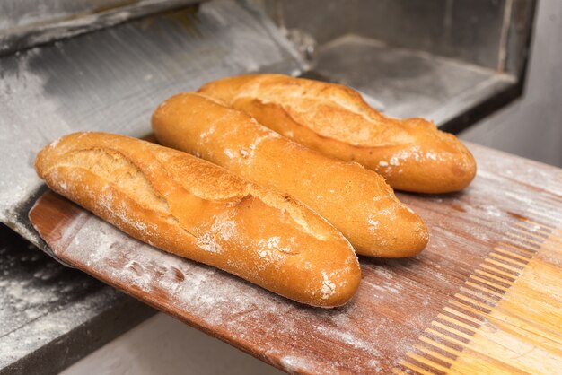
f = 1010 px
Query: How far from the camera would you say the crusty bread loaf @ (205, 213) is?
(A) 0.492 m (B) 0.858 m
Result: B
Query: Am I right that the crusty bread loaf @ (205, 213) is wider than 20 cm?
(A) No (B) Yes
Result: A
